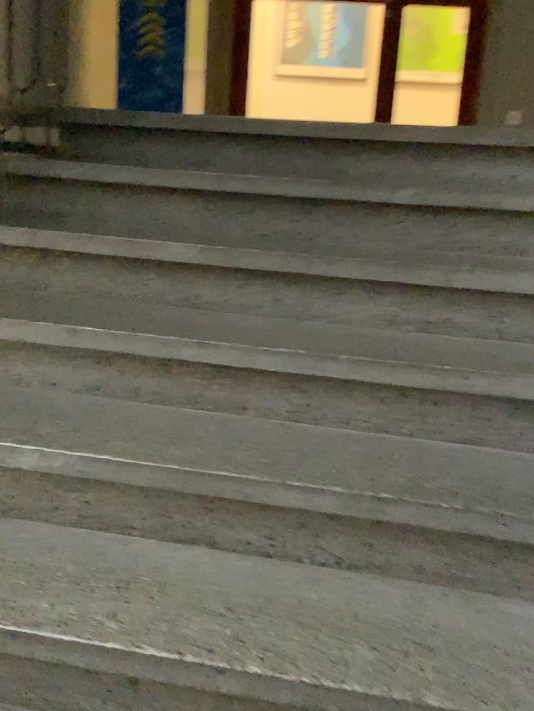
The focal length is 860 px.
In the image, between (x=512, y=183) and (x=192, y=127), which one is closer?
(x=512, y=183)

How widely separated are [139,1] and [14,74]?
1.20 meters

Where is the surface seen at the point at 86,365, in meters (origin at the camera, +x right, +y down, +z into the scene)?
(-0.39, 0.02, 1.86)

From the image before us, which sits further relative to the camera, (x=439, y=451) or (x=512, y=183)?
(x=512, y=183)

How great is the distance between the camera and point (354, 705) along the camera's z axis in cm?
116

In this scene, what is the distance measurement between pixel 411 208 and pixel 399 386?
67 cm

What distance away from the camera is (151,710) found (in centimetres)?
126

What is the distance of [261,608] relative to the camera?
1328 millimetres

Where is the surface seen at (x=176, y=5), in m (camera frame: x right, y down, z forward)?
(-0.45, -1.73, 4.27)

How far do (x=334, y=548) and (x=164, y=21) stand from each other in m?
3.49

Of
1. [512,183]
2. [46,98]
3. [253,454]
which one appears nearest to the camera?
[253,454]

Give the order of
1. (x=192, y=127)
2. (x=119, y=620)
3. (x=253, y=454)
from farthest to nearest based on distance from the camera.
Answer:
(x=192, y=127) > (x=253, y=454) > (x=119, y=620)

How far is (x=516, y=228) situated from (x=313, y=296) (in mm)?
560

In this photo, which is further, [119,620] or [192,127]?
[192,127]

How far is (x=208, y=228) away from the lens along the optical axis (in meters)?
2.21

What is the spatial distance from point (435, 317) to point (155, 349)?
24.5 inches

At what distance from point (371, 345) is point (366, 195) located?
571 millimetres

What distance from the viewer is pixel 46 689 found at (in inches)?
50.6

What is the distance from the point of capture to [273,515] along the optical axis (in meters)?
1.47

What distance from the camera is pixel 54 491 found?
1.56m

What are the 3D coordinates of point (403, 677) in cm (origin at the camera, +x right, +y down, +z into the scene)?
(19, 44, 117)

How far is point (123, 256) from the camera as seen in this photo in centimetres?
214

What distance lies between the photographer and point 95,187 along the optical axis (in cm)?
242
